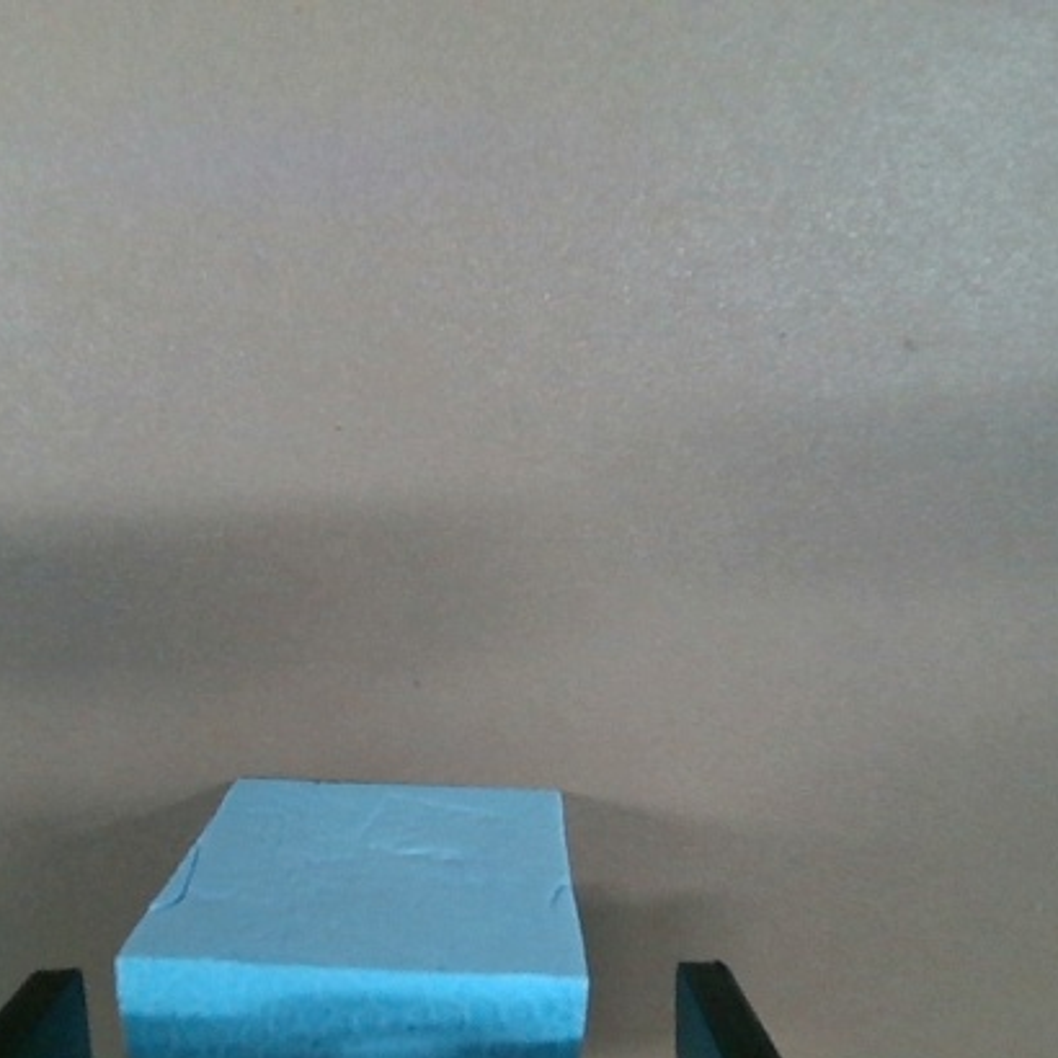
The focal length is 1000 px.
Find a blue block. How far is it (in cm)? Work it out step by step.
Position in the image: (354, 974)
Opposite edges: (122, 1008), (584, 1008)
Span in the image = 584 − 122 = 462 px
Real span ≈ 5.8 cm
Distance from the camera = focal length × real span / span in the image = 1000 × 5.8 / 462 = 12.6 cm
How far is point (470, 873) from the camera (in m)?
0.148
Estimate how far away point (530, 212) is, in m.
0.160
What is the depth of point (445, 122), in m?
0.158
